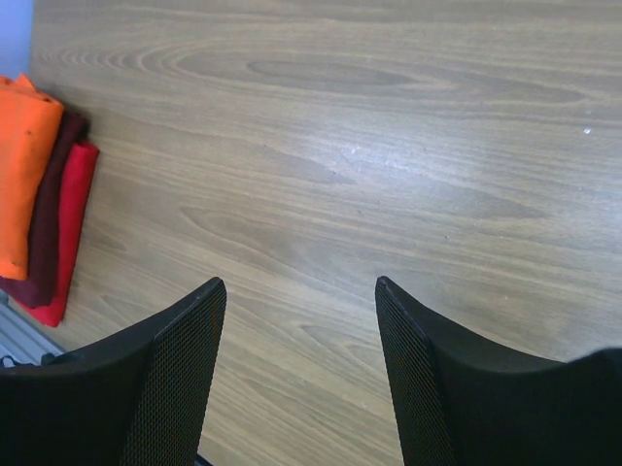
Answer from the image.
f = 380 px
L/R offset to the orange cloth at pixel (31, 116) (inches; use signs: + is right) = -11.9
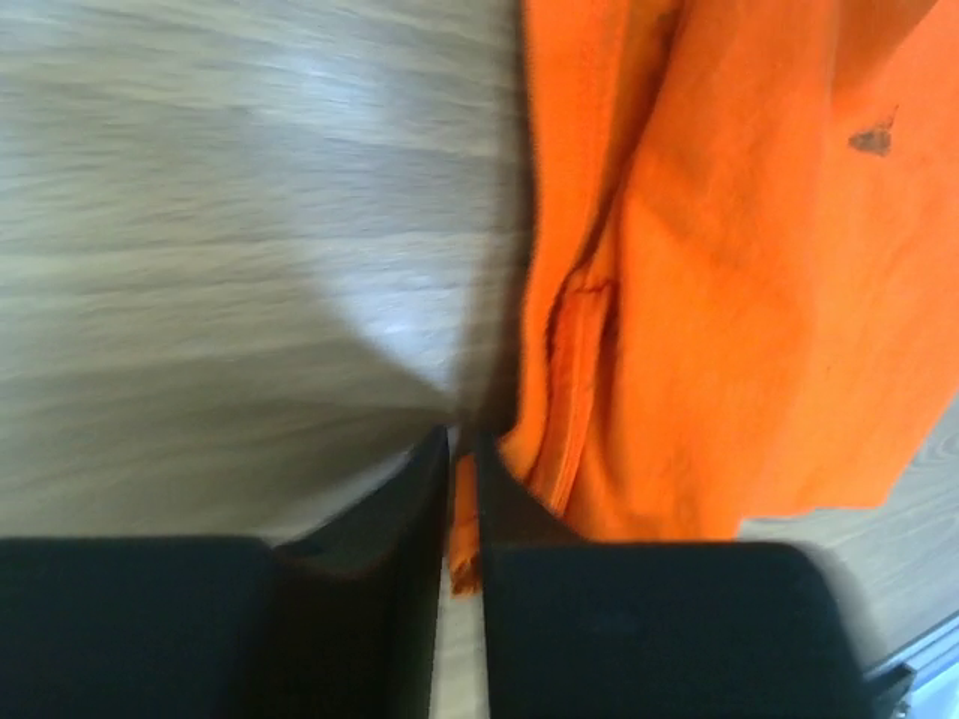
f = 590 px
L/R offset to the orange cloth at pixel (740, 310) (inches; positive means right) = 2.6
